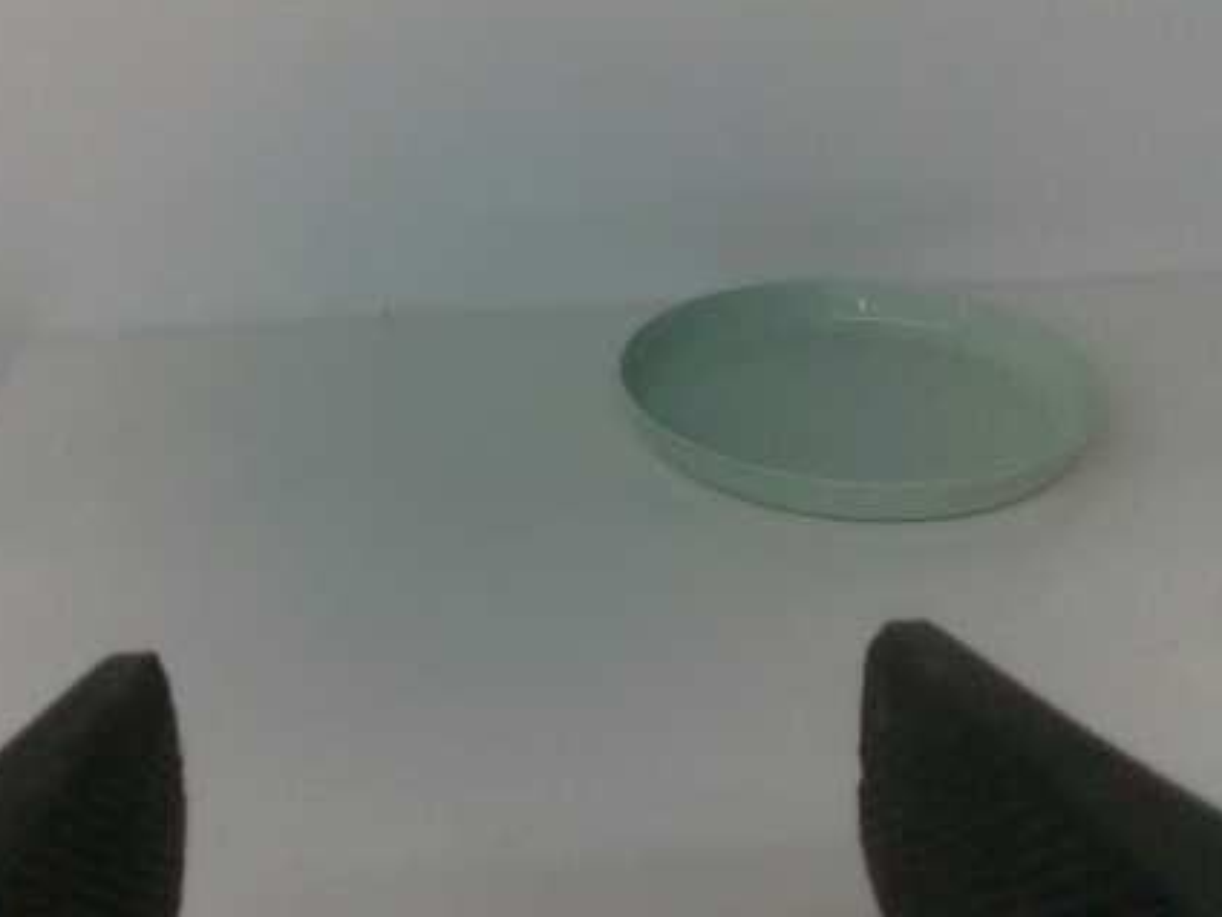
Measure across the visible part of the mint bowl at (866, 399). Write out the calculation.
Real span: about 18.6 cm
Edges: (621, 382), (1104, 422)
Span in pixels = sqrt((1104 - 621)^2 + (422 - 382)^2) = 485 px
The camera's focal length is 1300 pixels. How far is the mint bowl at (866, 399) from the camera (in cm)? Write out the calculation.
Distance = focal length * real span / span in pixels = 1300 * 18.6 / 485 = 49.9 cm
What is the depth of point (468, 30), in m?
0.597
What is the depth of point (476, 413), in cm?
56.5
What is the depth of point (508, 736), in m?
0.378
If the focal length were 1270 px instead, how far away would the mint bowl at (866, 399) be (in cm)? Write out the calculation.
Distance = focal length * real span / span in pixels = 1270 * 18.6 / 485 = 48.7 cm
